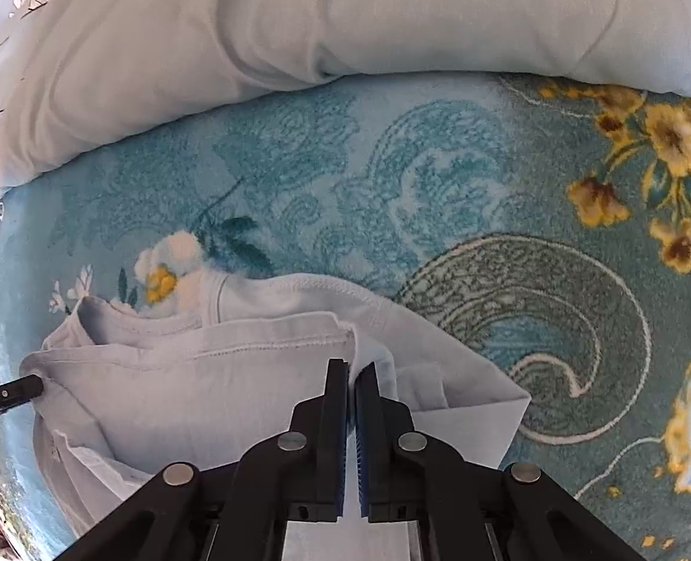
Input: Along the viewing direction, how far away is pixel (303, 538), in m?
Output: 0.138
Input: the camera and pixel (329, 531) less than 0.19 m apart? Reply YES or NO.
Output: YES
